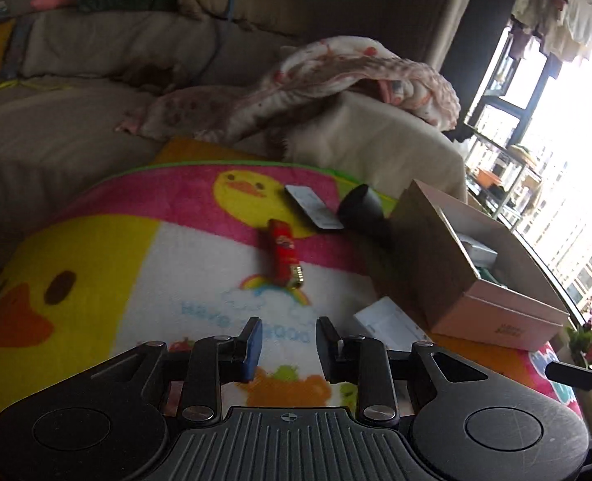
- Is it more than 3.7 m from the camera to point (522, 157)?
= No.
- What's the camera's distance to point (537, 174) (m)?
= 1.708
- Quick one: depth of point (273, 9) (m)?
= 0.806
- What's the depth of point (356, 219) in this frame (m)?
= 0.328
